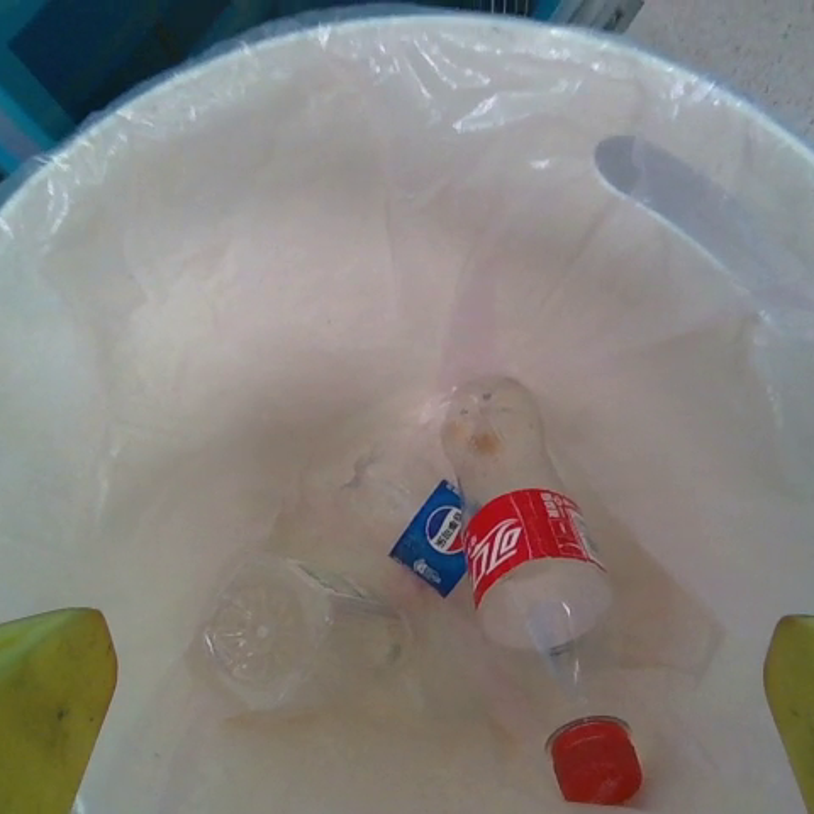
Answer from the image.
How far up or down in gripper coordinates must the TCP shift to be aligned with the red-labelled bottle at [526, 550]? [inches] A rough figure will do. Move 5 in down.
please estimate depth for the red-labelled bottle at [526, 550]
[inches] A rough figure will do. Close to 11 in.
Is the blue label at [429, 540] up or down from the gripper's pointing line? Go down.
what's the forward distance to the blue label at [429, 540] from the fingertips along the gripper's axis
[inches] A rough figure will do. It's 9 in.
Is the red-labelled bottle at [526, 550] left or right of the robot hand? It's right for the red-labelled bottle at [526, 550].
